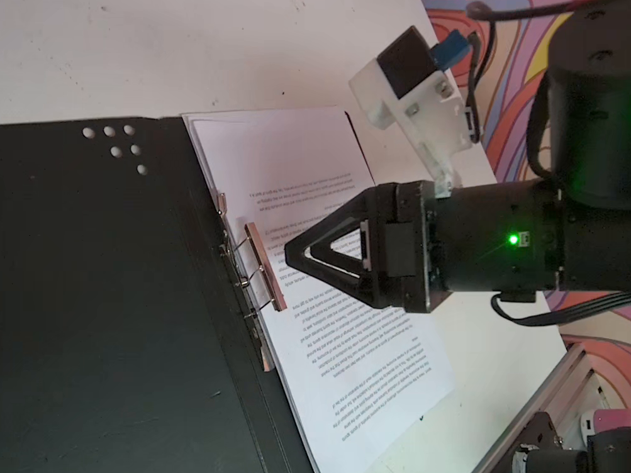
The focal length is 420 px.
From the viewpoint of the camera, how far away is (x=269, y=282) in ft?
1.09

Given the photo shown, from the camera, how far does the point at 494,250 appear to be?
251 millimetres

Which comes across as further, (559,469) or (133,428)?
(559,469)

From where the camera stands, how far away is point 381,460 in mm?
370

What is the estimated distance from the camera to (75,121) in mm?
282

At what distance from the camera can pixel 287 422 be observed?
0.32 metres

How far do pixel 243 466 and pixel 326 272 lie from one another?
141mm

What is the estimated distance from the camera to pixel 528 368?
594 millimetres

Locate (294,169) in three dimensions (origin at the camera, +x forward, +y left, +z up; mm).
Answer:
(416, 23, 59)

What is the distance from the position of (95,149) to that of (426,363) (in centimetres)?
36.6

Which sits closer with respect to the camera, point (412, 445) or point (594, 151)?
point (594, 151)

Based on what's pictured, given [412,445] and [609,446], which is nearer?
[412,445]

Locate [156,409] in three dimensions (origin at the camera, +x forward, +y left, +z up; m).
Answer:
(0.253, 0.104, -0.105)

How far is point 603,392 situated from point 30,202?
0.82 metres

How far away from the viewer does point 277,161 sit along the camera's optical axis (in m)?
0.40

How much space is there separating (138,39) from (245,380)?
0.27 meters

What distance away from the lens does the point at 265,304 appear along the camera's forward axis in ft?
1.11

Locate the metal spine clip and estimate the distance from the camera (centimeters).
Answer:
(261,274), 33.9 centimeters
